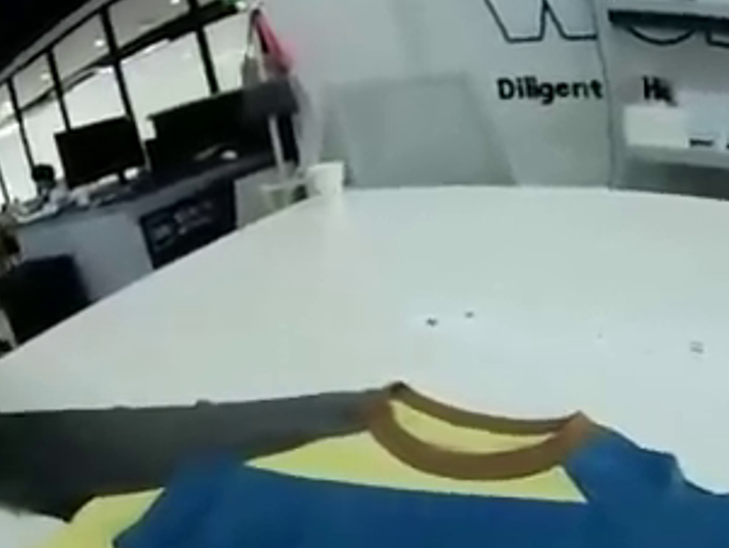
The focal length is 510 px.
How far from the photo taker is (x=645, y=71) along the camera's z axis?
2.052m

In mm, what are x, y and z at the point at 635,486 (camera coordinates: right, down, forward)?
(144, 98, 220)

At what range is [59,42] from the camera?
4.099 m

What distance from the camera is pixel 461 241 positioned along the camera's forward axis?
0.653 m

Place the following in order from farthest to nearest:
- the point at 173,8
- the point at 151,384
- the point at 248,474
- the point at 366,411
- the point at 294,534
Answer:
the point at 173,8, the point at 151,384, the point at 366,411, the point at 248,474, the point at 294,534

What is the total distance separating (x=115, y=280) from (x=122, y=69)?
9.035 feet

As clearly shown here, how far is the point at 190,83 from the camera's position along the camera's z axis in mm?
3773

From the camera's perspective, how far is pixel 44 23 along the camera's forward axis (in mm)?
3801

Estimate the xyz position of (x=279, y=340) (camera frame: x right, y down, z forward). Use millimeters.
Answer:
(-74, 59, 445)

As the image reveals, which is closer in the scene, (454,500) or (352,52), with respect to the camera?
(454,500)

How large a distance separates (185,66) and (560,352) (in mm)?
4086

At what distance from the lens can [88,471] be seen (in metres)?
0.285

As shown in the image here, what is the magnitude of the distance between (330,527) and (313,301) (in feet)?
1.027

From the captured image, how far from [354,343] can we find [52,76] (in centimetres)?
542.7

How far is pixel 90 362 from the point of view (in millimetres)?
458

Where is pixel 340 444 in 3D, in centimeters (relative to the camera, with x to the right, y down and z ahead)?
(-1.2, 9.9, 28.8)

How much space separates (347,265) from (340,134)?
59.3cm

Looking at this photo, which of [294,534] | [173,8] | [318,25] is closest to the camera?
[294,534]

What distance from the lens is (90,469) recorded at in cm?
28.7

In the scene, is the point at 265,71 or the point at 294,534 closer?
the point at 294,534

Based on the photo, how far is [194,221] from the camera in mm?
2327

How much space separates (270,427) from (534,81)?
246.2 centimetres

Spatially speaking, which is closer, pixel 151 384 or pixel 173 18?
pixel 151 384
